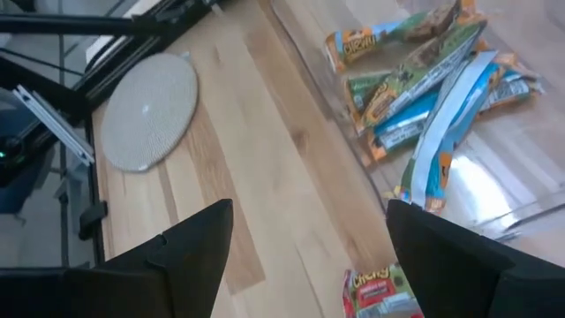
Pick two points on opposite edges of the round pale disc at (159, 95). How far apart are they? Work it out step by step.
Physical size ≈ 19.9 cm
Edge pixels: (113, 165), (185, 58)
Size in pixels = √((185 − 113)² + (165 − 58)²) = 129 px
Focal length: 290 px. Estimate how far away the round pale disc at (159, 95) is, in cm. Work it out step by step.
Distance = focal length × physical size ÷ size in pixels = 290 × 19.9 ÷ 129 = 44.7 cm
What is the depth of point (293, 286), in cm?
27.3
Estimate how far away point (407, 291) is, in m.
0.211
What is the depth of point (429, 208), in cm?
23.1
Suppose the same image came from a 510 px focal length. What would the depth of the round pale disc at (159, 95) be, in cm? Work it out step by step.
Distance = focal length × physical size ÷ size in pixels = 510 × 19.9 ÷ 129 = 78.7 cm
